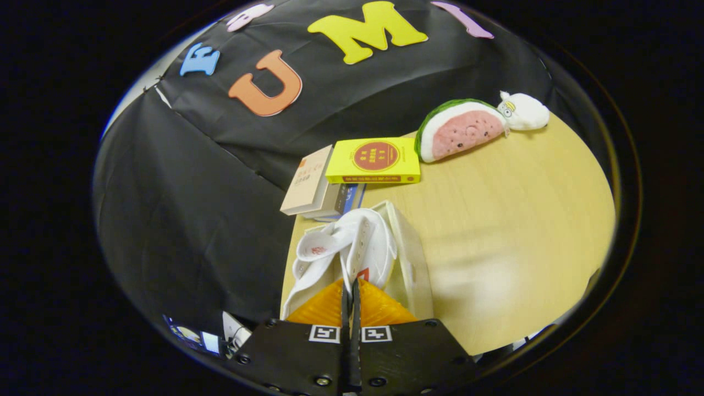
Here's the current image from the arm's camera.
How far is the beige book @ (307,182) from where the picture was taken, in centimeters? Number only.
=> 56.3
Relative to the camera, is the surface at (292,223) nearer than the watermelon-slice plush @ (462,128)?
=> no
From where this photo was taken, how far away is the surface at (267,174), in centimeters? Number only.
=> 92.1
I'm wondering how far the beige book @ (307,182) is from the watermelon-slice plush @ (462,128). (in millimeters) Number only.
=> 498
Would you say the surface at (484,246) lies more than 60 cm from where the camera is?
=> no
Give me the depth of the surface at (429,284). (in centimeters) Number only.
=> 30.1
